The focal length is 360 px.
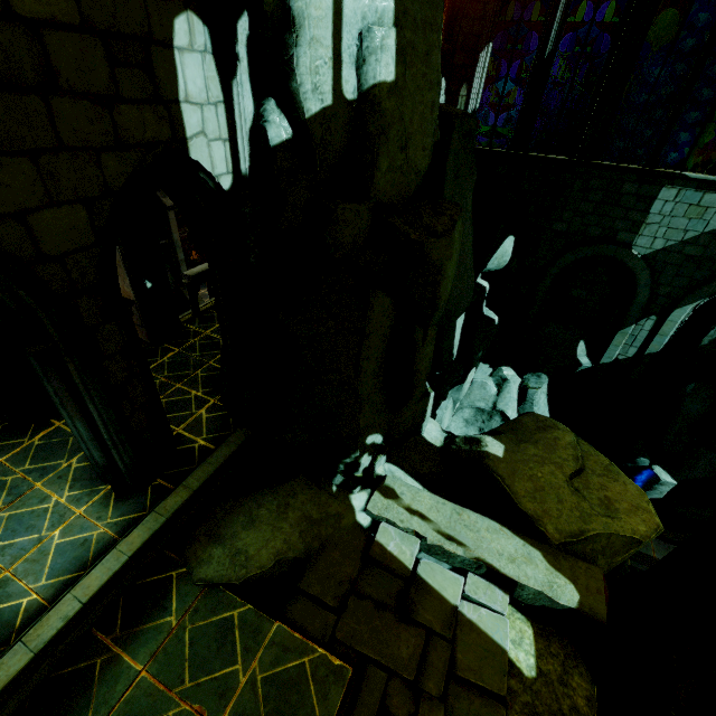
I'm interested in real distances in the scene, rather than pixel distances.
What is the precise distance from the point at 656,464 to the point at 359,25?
1953 cm

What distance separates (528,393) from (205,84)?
16644mm

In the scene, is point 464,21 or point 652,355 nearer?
point 464,21

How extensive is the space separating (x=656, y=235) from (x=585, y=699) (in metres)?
14.6

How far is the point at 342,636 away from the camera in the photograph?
4.81 m

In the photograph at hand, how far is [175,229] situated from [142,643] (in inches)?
686

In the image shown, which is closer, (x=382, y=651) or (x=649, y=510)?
(x=382, y=651)

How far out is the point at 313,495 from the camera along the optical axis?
247 inches

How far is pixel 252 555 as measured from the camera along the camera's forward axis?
5418mm

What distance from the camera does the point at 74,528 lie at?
531 centimetres

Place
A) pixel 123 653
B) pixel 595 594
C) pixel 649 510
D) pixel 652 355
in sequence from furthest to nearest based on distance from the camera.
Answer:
pixel 652 355
pixel 649 510
pixel 595 594
pixel 123 653

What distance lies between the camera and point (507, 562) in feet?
18.3

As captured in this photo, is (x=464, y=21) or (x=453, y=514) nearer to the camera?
(x=453, y=514)

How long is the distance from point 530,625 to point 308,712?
3.32 meters

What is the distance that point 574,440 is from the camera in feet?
24.2

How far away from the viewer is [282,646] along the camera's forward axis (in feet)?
15.1

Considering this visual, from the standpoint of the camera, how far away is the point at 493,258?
1457cm

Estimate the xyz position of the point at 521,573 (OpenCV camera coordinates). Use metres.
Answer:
(2.50, 3.28, 5.45)

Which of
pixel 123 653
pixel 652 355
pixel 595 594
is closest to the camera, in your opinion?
pixel 123 653

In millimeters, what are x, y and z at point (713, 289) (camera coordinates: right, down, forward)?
(12968, -2512, 13070)

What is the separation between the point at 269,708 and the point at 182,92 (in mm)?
7428

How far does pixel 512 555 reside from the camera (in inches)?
223

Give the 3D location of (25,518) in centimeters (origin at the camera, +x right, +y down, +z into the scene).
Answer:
(-501, 242, 539)
